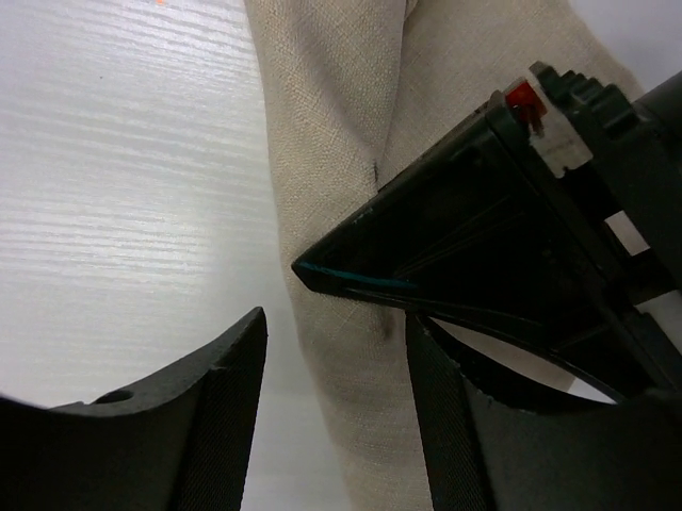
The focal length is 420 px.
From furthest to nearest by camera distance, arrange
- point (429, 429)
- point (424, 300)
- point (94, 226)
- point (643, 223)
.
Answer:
point (94, 226), point (424, 300), point (429, 429), point (643, 223)

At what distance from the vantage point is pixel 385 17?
0.491 feet

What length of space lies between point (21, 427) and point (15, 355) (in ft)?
0.502

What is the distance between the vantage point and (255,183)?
6.28 inches

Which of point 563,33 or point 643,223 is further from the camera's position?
point 563,33

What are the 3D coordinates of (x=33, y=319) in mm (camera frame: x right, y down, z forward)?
(-116, 24, 156)

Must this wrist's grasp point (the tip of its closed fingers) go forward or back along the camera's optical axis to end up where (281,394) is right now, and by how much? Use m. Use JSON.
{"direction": "forward", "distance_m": 0.030}

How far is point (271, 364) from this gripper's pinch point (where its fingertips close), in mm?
45

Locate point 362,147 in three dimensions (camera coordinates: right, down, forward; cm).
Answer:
(0.9, -4.1, 15.7)

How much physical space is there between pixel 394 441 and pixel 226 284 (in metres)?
0.102

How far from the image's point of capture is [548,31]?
16.4cm

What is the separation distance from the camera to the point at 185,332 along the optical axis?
0.548 feet

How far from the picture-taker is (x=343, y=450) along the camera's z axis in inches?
7.41

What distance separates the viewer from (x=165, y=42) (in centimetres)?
14.5

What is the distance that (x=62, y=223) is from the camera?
5.95 inches

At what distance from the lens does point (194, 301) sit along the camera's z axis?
0.165 m

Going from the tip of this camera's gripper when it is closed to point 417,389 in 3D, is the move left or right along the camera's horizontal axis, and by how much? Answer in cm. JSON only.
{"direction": "right", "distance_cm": 2.5}

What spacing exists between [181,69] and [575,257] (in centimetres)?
13.9

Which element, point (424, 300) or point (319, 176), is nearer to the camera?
point (424, 300)

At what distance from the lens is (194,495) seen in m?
0.075

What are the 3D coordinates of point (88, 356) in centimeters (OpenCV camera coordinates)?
(-9.9, 3.9, 16.3)

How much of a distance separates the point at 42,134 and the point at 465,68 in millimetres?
158

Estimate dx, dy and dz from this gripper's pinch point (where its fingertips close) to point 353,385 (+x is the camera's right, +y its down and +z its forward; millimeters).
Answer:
(8, 34, 26)

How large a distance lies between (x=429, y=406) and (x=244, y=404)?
0.162 feet

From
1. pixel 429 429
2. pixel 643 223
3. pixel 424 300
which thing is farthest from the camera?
pixel 424 300

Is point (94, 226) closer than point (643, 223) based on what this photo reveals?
No

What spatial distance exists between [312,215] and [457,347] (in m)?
0.076
